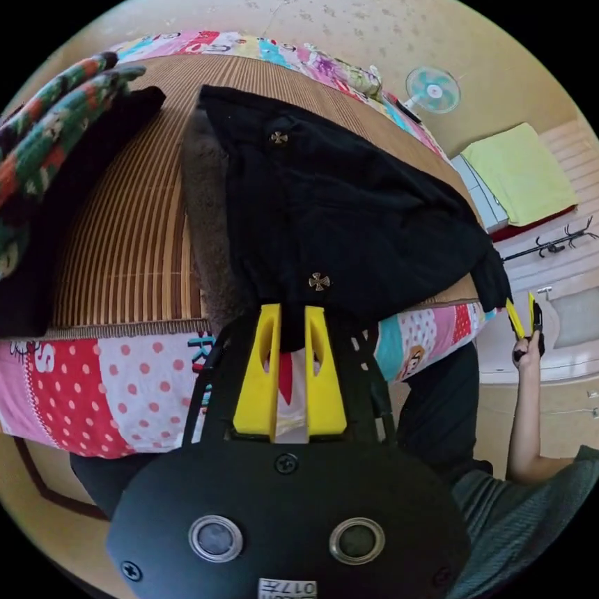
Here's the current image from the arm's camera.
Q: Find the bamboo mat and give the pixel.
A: x=126, y=249
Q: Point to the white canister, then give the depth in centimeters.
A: Not in the image.
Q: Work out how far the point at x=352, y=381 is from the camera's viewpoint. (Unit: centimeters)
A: 7.6 cm.
